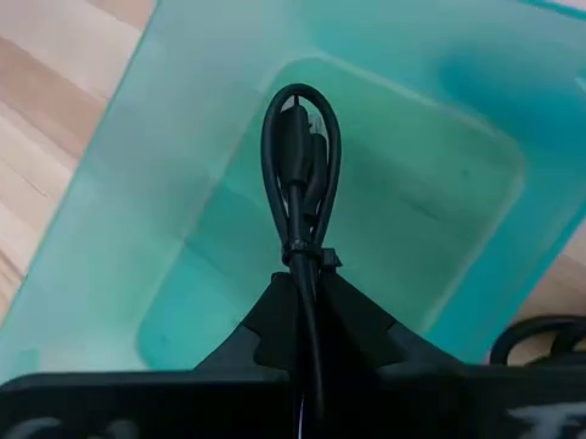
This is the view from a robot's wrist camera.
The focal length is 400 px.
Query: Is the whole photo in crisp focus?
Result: No, the image is somewhat soft, and the dark gripper parts at the bottom edge look blurry.
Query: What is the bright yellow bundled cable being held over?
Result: The bundled cable is actually black, not yellow, and it is held over a translucent teal container.
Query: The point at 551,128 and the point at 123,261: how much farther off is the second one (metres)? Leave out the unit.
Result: 0.056
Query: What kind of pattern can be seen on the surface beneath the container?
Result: The surface has a light wood-grain pattern with planks or strips in varying tan tones.
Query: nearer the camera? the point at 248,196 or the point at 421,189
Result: point at 421,189
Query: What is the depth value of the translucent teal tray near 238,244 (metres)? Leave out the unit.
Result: 0.176
